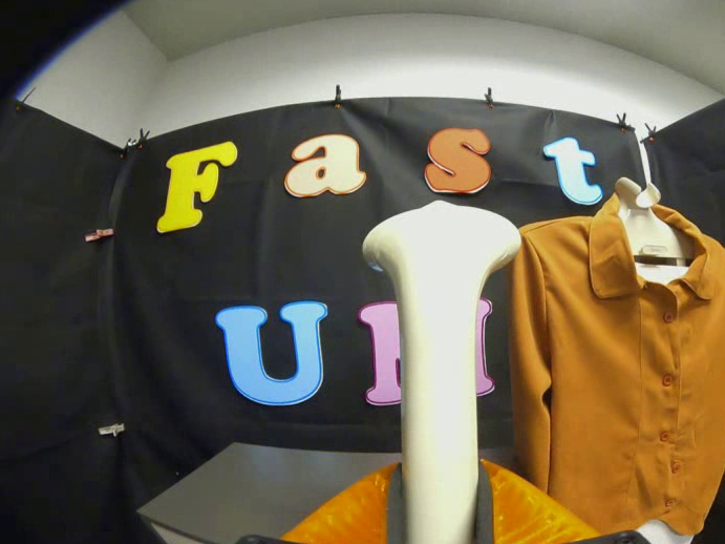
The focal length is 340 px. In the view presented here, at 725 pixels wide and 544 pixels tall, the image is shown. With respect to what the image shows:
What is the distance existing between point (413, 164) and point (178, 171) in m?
0.798

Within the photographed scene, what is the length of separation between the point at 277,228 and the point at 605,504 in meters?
1.042

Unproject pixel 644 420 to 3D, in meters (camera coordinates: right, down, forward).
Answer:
(0.366, 0.219, 0.298)

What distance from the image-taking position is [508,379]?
0.870m

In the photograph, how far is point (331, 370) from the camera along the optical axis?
916 mm

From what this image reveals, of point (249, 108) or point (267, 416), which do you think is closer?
point (267, 416)

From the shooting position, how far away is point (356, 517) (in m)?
0.081

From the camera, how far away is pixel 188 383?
3.054 feet

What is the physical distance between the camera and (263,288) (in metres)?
0.956

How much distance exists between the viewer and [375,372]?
908 mm

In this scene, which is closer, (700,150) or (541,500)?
(541,500)

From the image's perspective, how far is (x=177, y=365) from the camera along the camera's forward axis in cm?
93.8

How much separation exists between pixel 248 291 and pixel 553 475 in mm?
889

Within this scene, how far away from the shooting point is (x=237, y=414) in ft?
2.993

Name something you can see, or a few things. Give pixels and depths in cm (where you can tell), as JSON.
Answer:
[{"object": "grey tabletop", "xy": [257, 494], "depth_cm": 38.8}, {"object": "rust-orange button-front shirt", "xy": [631, 379], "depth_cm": 31.7}, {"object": "garment steamer", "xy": [439, 367], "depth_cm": 12.3}, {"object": "pale hanger", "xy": [651, 231]}]

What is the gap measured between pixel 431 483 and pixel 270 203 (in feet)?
3.283

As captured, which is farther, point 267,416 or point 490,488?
point 267,416

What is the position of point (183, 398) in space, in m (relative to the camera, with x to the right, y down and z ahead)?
(-0.603, 0.420, 0.926)
